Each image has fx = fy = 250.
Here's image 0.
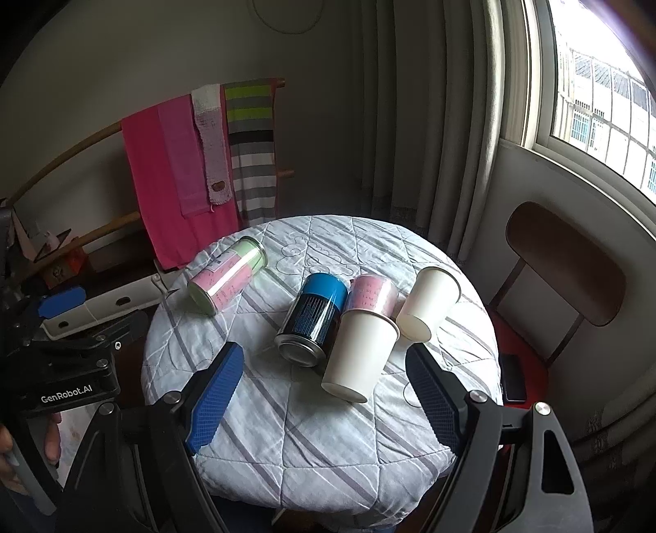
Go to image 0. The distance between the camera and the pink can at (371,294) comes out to 30.7 cm.
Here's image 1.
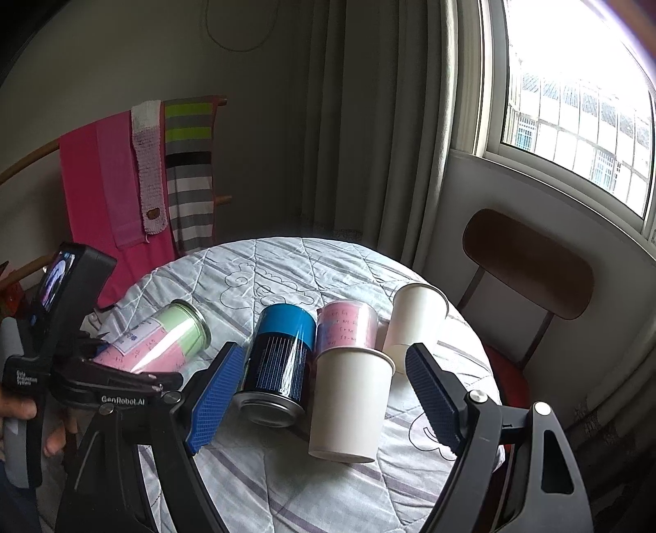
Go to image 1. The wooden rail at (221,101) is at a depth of 80.1 cm.
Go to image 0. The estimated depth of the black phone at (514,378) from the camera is 53.2 cm.
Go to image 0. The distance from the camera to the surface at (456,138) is 65.2 cm.
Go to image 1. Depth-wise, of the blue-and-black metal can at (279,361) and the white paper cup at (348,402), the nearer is the white paper cup.
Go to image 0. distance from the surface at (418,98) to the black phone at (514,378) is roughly 104.3 cm
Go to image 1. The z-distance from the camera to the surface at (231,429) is 19.3 cm.
